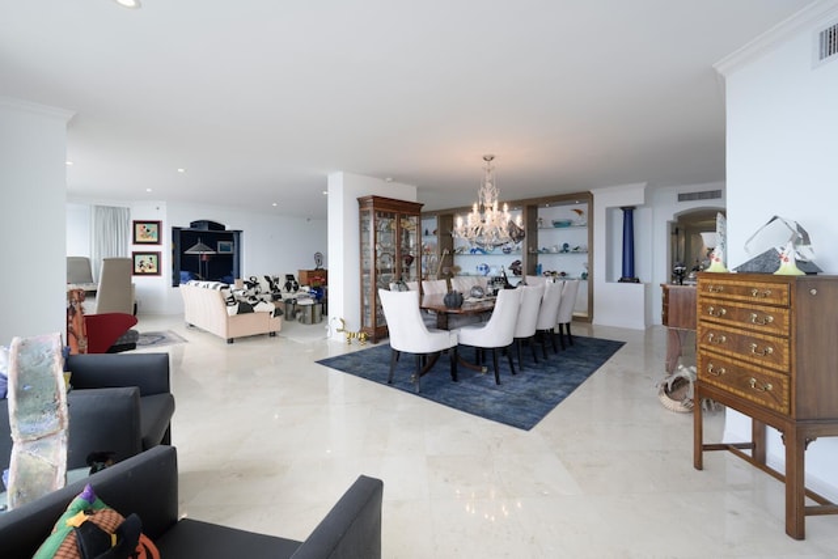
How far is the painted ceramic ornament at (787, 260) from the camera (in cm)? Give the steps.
Opposite edges: (790, 241), (790, 275)
Physical size ~ 15.5 cm
Size in the image = 275 - 241 = 34 px
Focal length ~ 380 px
Distance from the camera = focal length * physical size / size in the image = 380 * 15.5 / 34 = 173.2 cm
